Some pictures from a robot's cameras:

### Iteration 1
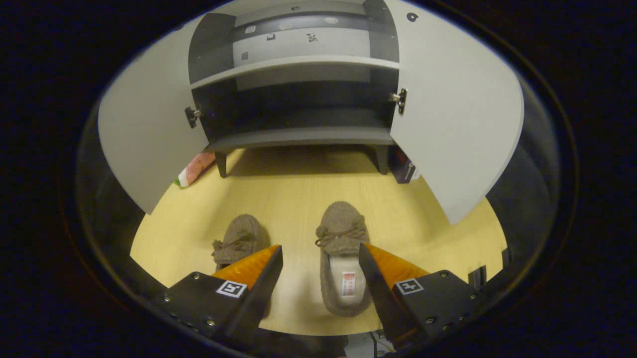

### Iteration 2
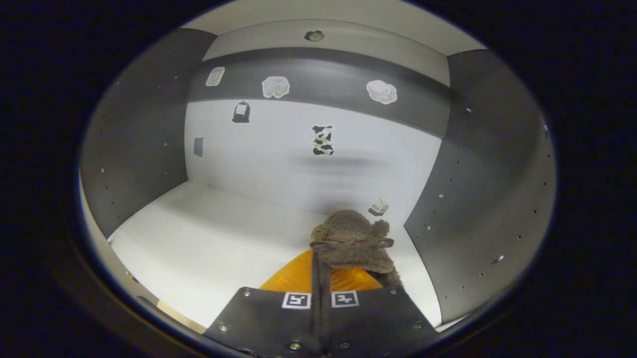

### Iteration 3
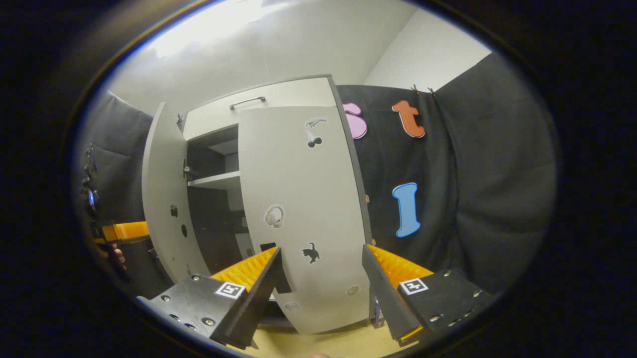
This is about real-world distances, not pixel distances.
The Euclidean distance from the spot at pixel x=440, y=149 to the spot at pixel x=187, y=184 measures 118.8 cm.
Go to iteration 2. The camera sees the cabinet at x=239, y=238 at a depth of 18.7 cm.
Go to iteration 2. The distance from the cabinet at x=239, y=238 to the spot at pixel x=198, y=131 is 24.0 cm.
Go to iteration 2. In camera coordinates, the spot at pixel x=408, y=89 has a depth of 18.1 cm.
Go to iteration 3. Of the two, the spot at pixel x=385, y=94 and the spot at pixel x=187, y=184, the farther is the spot at pixel x=385, y=94.
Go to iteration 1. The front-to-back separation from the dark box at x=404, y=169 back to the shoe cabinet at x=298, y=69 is 7.1 cm.
